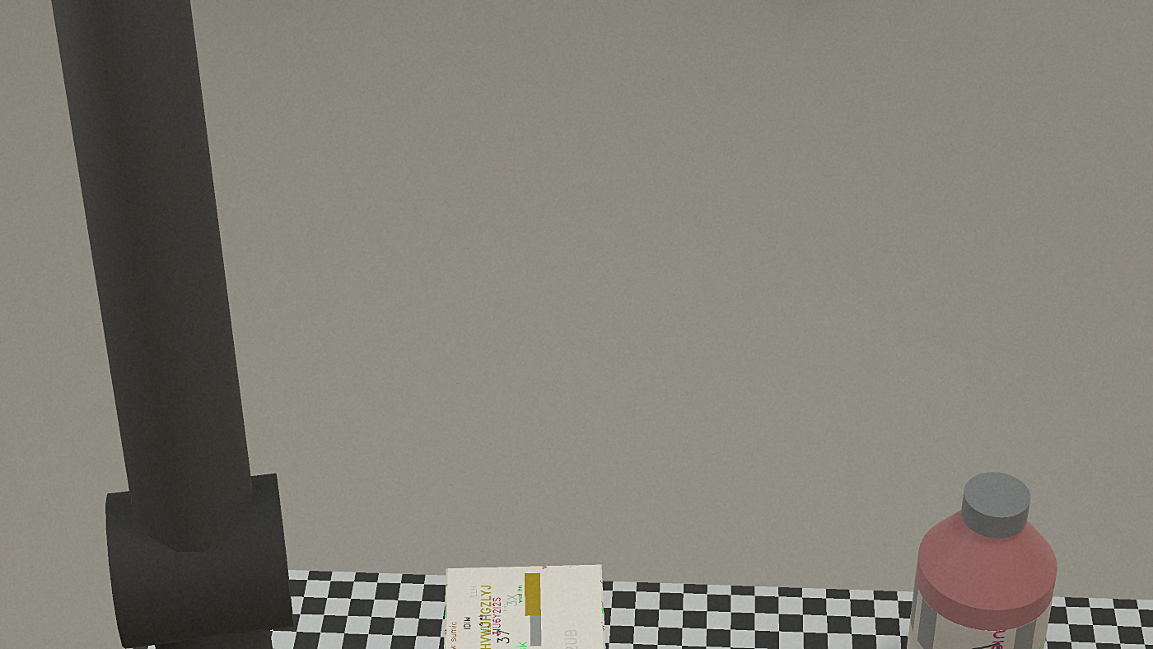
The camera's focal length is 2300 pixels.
1. How far does the bottle near <984, 573> sit from the spot at <750, 422>? Reply in plain English.
1246 millimeters
2. Say which is more distant from the camera: the spot at <363, 169> or the bottle near <984, 573>. Reply in plain English.
The spot at <363, 169> is more distant.
3. So is the spot at <750, 422> further from the camera than 1000 millimeters, would you say?
Yes.
